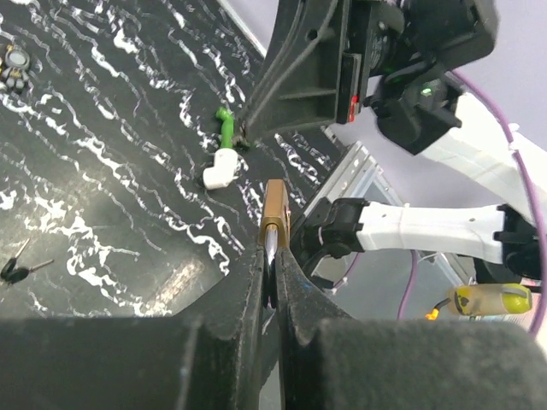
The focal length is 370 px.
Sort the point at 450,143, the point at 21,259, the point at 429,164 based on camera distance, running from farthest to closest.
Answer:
the point at 429,164 → the point at 21,259 → the point at 450,143

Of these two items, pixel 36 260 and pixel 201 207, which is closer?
pixel 36 260

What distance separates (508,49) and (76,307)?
2.393 feet

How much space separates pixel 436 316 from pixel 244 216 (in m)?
0.54

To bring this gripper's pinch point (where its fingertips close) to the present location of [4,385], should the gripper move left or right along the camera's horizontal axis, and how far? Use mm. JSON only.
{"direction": "left", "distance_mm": 20}

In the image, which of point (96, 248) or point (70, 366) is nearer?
point (70, 366)

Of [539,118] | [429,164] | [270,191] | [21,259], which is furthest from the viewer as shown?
[429,164]

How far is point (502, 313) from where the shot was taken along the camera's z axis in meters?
0.82

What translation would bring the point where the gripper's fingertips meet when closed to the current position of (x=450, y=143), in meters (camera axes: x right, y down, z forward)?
(0.175, -0.080, 0.210)

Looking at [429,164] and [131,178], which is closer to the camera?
[131,178]

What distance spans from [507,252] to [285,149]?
0.42 metres

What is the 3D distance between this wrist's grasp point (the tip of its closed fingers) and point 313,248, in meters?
0.51

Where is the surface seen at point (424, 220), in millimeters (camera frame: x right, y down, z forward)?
(213, 22, 520)

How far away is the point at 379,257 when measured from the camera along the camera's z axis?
2.650 ft

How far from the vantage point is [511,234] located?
44.6cm

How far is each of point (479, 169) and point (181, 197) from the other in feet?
1.34

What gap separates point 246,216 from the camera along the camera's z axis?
0.64 metres

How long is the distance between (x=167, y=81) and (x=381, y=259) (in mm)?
562

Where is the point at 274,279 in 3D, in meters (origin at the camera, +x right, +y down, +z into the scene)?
(0.000, 0.025, 0.123)

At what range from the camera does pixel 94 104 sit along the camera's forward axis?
53.8 cm

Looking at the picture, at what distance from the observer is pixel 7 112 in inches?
18.56

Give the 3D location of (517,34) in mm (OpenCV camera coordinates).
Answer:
(370, -259, 555)

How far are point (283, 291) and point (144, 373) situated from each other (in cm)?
6.5

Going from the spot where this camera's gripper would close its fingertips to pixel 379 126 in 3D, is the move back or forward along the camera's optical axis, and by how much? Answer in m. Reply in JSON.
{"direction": "forward", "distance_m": 0.210}

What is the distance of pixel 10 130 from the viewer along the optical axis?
468mm

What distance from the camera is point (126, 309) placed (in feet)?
1.62

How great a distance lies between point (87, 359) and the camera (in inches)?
1.22
